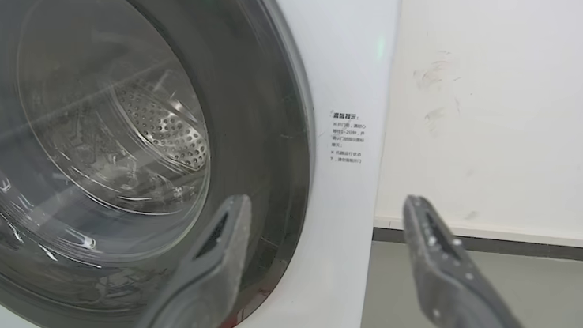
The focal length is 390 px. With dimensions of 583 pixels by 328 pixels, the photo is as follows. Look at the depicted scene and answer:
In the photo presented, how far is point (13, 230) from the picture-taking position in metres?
0.465

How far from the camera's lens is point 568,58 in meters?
0.767

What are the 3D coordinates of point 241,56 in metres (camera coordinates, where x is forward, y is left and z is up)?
(0.298, 0.037, 0.080)

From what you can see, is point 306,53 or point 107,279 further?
point 107,279

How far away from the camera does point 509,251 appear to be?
3.203 ft

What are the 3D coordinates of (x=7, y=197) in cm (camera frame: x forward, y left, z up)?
(46.9, 33.2, -4.0)

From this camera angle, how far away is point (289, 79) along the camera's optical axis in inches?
11.64

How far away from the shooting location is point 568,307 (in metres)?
0.791

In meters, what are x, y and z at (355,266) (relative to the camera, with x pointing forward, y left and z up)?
(0.406, -0.068, -0.110)

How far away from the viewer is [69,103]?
461mm

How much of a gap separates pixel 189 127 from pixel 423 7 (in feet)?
2.002

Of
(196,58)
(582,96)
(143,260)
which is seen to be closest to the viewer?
(196,58)

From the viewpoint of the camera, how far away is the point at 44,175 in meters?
0.489

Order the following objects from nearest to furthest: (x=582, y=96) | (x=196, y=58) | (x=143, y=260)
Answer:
(x=196, y=58) → (x=143, y=260) → (x=582, y=96)

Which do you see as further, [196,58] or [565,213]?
[565,213]

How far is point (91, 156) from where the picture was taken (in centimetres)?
48.6

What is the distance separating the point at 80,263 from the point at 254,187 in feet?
0.872

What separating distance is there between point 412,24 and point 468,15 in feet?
0.371

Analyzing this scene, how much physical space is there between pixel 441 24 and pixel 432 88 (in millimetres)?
133

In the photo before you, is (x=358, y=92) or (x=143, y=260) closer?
(x=358, y=92)

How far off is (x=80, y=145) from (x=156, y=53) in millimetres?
174

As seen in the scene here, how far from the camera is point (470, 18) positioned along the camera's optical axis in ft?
2.583

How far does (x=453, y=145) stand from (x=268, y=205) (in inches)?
27.61
